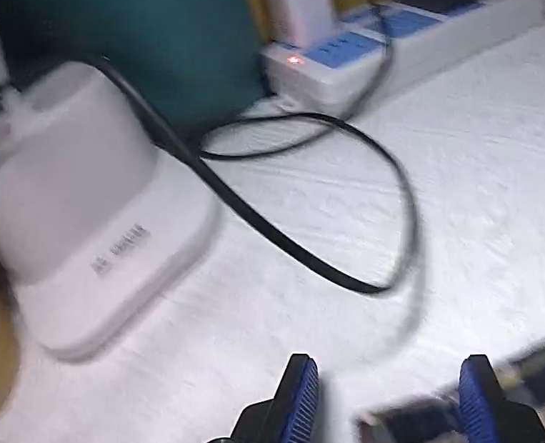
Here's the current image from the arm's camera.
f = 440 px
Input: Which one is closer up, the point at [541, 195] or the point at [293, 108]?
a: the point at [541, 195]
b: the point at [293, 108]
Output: a: the point at [541, 195]
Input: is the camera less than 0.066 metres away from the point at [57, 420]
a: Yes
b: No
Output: b: No
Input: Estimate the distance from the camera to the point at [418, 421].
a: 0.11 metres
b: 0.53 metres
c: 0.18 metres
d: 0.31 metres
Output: a: 0.11 metres
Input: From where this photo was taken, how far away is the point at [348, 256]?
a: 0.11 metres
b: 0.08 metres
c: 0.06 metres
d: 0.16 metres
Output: d: 0.16 metres
